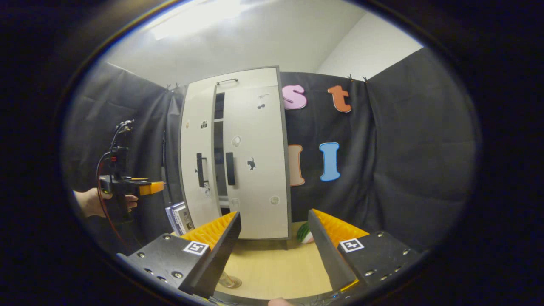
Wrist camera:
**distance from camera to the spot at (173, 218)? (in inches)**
23.4 inches

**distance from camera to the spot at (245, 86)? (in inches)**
22.4 inches

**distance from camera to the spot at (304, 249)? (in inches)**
22.9 inches

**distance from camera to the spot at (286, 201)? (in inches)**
21.5 inches

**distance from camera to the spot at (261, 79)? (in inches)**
22.5 inches

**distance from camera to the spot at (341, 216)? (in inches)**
35.8 inches

